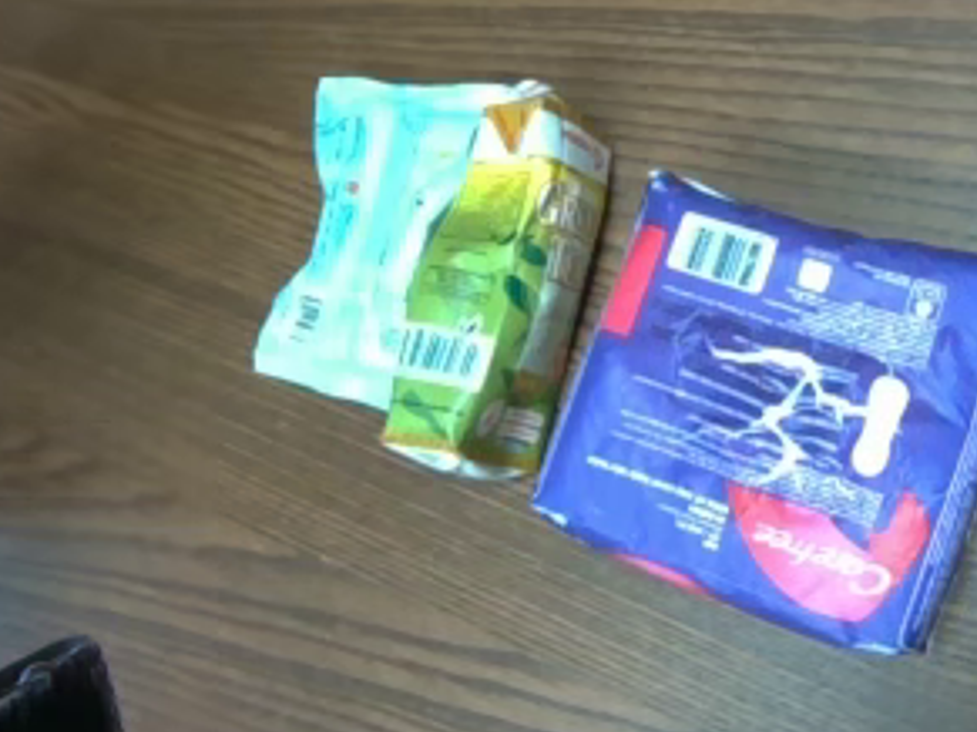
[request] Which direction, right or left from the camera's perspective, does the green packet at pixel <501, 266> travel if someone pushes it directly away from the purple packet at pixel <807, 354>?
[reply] left
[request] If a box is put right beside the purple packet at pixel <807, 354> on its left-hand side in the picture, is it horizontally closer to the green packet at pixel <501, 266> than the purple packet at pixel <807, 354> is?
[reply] yes
